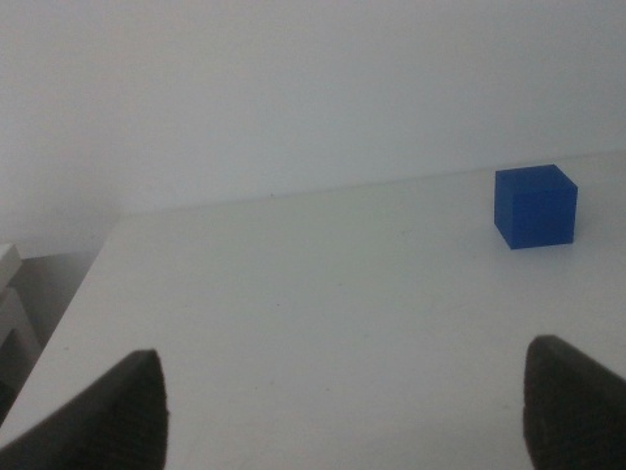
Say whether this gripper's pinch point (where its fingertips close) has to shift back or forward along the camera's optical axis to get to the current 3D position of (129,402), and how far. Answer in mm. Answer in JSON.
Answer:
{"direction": "back", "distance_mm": 18}

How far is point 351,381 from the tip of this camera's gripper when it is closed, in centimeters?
26.9

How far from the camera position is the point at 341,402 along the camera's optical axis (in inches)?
14.30

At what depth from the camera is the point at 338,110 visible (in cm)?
62.0

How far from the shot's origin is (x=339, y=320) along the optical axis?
440 millimetres

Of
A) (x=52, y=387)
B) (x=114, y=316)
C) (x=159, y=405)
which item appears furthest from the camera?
(x=114, y=316)

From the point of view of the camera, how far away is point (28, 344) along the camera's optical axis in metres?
0.67

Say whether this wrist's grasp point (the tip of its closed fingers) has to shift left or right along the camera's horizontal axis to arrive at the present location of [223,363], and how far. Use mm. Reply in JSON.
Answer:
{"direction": "left", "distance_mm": 71}

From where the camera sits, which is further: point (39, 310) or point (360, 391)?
point (39, 310)

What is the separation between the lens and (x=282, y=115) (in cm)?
62.2

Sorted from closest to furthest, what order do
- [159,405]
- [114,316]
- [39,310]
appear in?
[159,405] < [114,316] < [39,310]

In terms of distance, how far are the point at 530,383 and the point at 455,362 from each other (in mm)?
278

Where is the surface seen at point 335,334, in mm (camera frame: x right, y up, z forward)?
(17, -72, 425)

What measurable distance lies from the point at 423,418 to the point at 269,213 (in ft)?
1.11

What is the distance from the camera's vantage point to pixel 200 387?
39.8cm

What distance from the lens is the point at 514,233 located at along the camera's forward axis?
1.580 feet

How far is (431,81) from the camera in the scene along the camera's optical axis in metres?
0.61

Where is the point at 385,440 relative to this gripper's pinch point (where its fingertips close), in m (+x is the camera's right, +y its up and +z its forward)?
(0.032, -0.087, 0.213)

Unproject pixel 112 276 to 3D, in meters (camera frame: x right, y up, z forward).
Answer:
(-0.185, -0.038, 0.557)

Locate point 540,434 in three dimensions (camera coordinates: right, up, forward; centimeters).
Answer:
(4.2, -3.7, 10.9)

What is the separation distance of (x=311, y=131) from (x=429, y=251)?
0.20m

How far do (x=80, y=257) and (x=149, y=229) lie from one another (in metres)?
0.12

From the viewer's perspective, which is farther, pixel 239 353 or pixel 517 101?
pixel 517 101

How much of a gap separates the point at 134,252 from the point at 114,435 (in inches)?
20.55

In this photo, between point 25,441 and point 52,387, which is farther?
point 52,387

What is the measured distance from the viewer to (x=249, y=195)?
664 mm

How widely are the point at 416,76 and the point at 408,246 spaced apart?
0.19 metres
